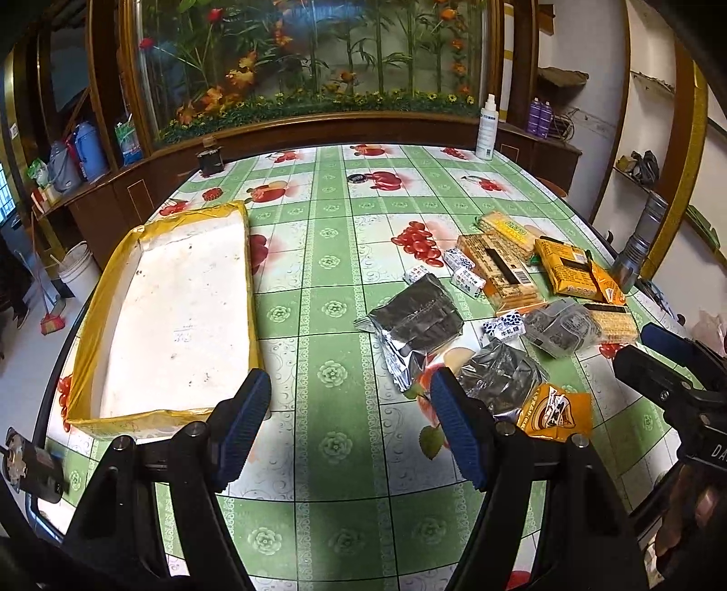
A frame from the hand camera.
Out of the spot at (228, 76) and the spot at (323, 404), which is closer in?
(A) the spot at (228, 76)
(B) the spot at (323, 404)
B

Give me the depth of the spot at (277, 159).
(A) 931 millimetres
(B) 227 millimetres
(C) 364 millimetres
(D) 582 millimetres
D

Could you check which is nearer to the camera, the spot at (173, 197) or the spot at (321, 59)?
(A) the spot at (321, 59)
(B) the spot at (173, 197)
B

At what distance from the camera does the spot at (460, 301) appear?
(A) 139 millimetres
(B) 258 millimetres
(C) 75 millimetres
B

What's the distance from my viewpoint to the spot at (402, 307)?
(A) 542 millimetres
(B) 351 millimetres
(C) 227 millimetres
(D) 837 millimetres
C

